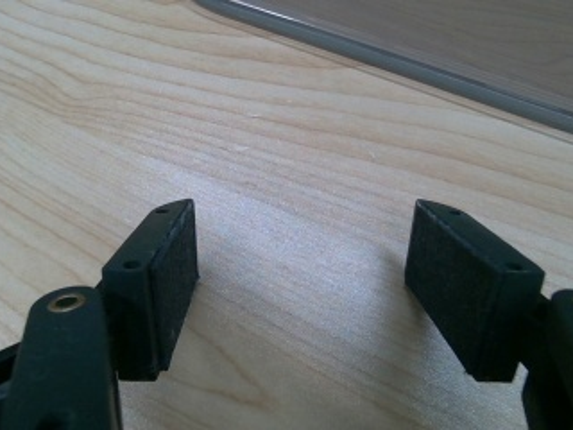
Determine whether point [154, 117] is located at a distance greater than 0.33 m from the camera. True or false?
False.
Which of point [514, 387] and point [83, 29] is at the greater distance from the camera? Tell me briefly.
Of the two, point [514, 387] and point [83, 29], the farther is point [83, 29].
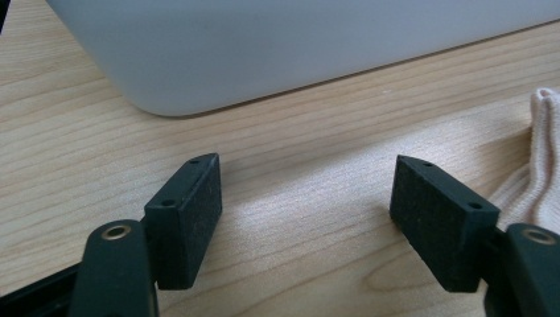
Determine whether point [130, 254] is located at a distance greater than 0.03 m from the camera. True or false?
True.
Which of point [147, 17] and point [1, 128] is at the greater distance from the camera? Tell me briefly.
Of the two, point [147, 17] and point [1, 128], the farther is point [1, 128].
